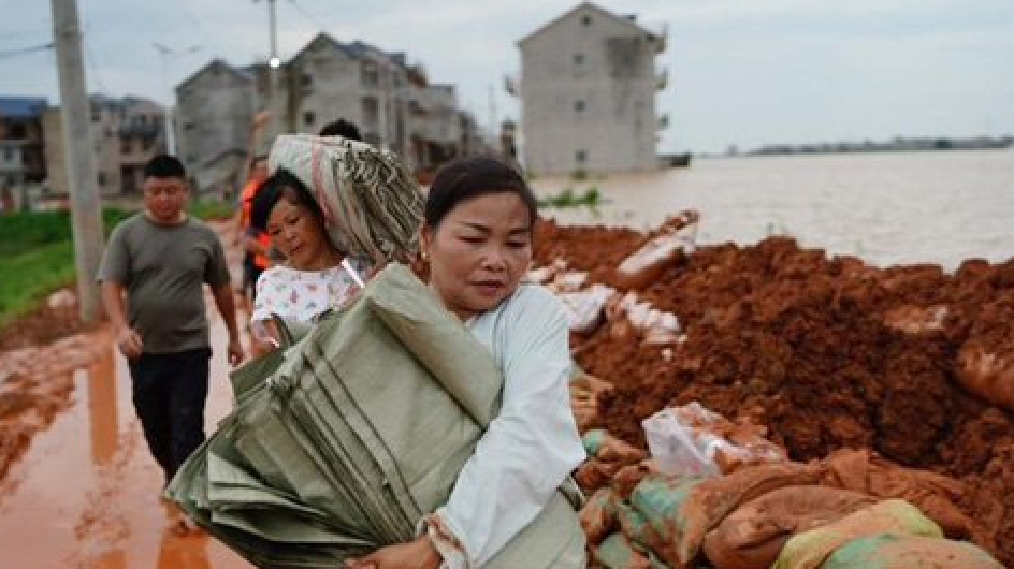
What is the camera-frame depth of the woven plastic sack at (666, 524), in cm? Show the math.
Opposite edges: (672, 477), (673, 563)
Real size parallel to the image plane ~ 29.0 cm
Apparent size = sqrt((673 - 672)**2 + (563 - 477)**2) = 86 px
Focal length ~ 1080 px
Depth = focal length * real size / apparent size = 1080 * 29.0 / 86 = 364.2 cm
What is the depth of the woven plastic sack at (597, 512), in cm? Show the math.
Opposite edges: (599, 489), (599, 542)
Real size parallel to the image plane ~ 20.0 cm
Apparent size = 542 - 489 = 53 px
Depth = focal length * real size / apparent size = 1080 * 20.0 / 53 = 407.5 cm
